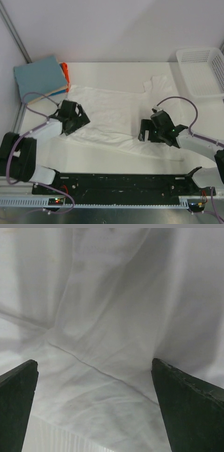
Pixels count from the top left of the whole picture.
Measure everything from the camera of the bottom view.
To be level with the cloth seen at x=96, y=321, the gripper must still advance 28 mm.
